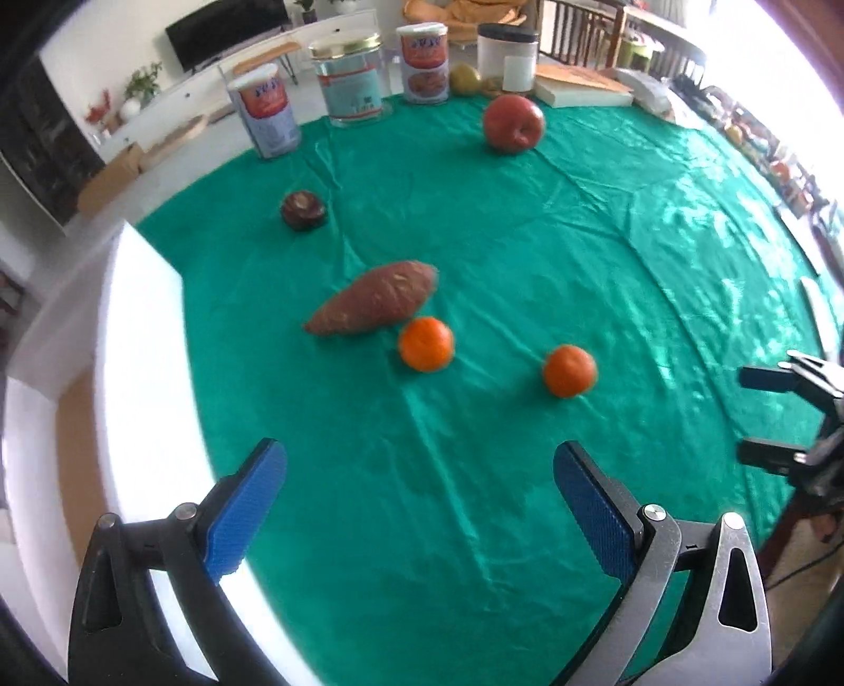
Q1. Which side of the red apple needs a block so the dark brown fruit at 303,210 can't slide sideways into it, left or right, from the camera's view?
A1. left

Q2. If you convert top-origin pixel y to y-up coordinates using y' = height - y, which has the larger y', the red apple or the sweet potato?
A2. the red apple

Q3. If a caption for this image read 'the red apple is on the right, the dark brown fruit at 303,210 is on the left', would the caption contain an error?
A3. no

